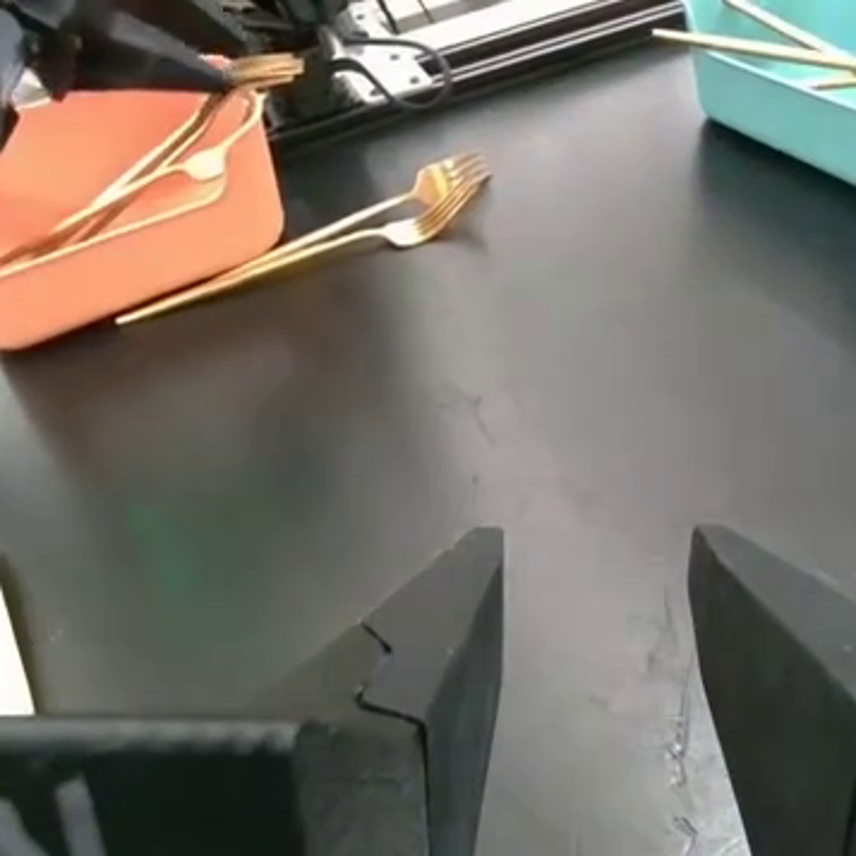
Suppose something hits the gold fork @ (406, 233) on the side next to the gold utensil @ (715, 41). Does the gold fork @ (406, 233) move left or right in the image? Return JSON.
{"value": "left"}
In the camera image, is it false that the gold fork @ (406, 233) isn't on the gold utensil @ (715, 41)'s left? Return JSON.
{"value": "yes"}
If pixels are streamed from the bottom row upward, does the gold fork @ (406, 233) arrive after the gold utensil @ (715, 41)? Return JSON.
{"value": "no"}
